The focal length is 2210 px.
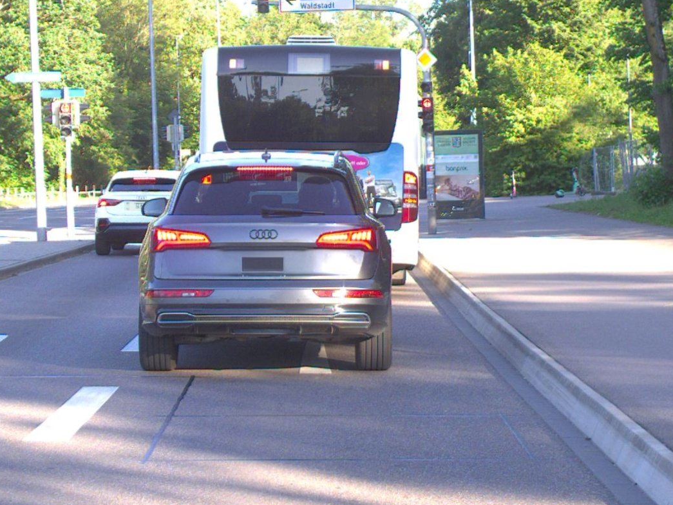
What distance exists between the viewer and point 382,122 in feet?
81.9

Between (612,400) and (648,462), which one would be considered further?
(612,400)

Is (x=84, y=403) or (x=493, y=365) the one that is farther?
(x=493, y=365)

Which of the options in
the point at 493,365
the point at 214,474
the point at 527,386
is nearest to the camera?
the point at 214,474

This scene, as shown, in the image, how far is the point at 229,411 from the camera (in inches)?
550

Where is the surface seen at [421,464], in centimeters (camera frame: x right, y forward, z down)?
(44, 1157, 110)

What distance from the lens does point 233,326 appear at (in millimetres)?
15614

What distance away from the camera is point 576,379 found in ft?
47.5

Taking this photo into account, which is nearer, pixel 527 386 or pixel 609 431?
pixel 609 431

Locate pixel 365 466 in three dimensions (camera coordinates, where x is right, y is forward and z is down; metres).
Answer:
(0.15, 11.40, 1.10)

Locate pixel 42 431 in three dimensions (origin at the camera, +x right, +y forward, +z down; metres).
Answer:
(-1.71, 12.85, 1.04)

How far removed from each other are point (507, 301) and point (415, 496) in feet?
39.4

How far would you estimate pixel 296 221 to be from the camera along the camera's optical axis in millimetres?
15683

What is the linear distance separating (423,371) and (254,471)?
5.48 m

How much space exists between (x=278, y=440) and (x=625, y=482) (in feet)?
7.53

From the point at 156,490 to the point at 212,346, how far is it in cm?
577

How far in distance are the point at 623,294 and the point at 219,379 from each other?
7.33m

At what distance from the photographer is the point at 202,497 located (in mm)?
10320

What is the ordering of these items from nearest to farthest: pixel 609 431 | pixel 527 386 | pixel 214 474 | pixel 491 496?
1. pixel 491 496
2. pixel 214 474
3. pixel 609 431
4. pixel 527 386

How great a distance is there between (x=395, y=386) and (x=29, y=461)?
450cm

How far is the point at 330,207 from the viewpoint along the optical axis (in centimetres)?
1594

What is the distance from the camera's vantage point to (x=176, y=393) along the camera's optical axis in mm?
15066

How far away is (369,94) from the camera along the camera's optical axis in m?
25.1
